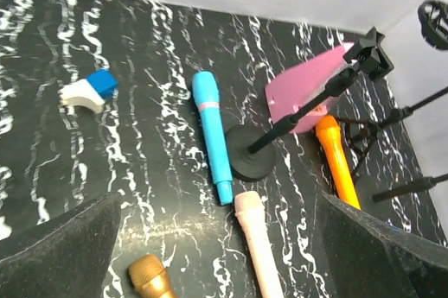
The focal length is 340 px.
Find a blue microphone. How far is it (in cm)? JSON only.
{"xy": [205, 87], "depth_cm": 59.1}
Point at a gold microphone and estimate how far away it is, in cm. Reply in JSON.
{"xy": [149, 277], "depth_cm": 44.8}
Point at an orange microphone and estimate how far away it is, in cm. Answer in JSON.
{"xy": [328, 130], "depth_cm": 67.5}
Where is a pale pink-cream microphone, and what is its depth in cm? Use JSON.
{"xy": [249, 208], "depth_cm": 54.3}
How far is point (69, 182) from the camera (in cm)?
48.9
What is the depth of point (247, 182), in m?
0.609
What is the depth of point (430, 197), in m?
0.794
